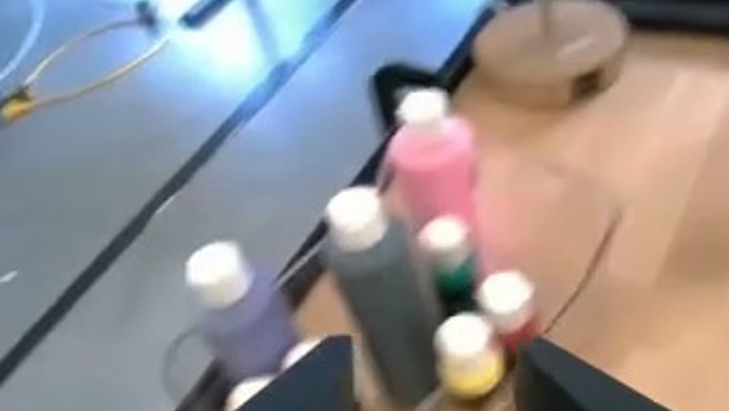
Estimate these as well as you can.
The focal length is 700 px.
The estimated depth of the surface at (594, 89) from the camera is 0.64 m.
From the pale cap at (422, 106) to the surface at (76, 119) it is 2.40 m.
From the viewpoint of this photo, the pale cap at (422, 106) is 0.41 m away.
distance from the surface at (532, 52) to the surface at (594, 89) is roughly 0.07 m
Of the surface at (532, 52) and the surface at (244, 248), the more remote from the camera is the surface at (244, 248).
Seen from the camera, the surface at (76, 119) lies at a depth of 2.54 m.
